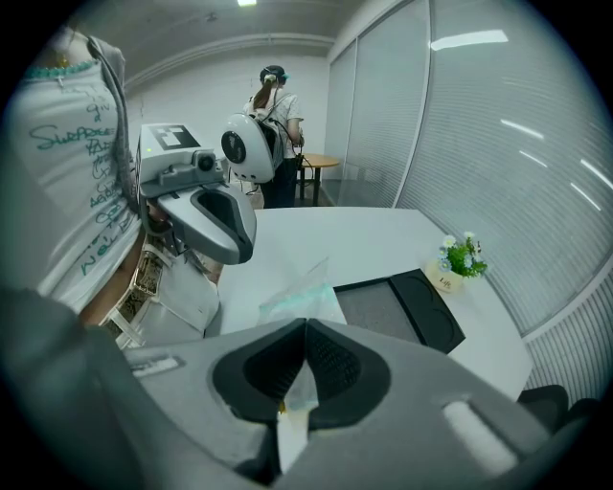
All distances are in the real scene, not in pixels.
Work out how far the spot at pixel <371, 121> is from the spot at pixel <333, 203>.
142.0 cm
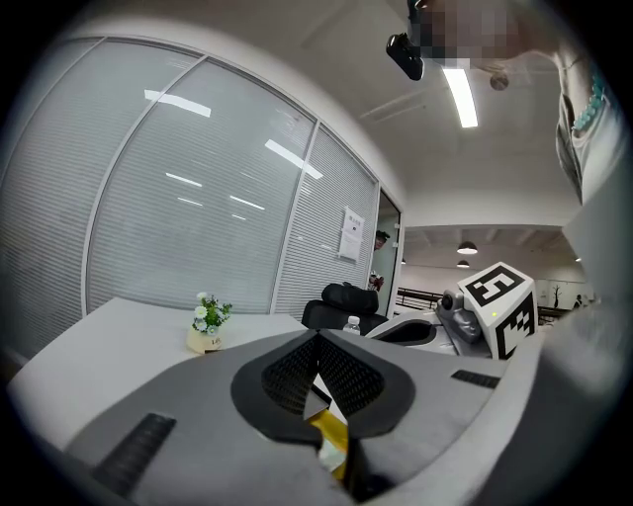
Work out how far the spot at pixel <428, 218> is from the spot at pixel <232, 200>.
270.9 cm
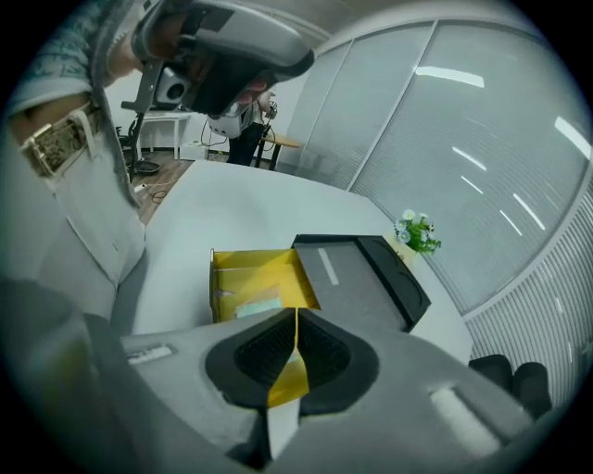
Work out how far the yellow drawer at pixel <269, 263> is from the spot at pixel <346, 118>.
152.3 cm
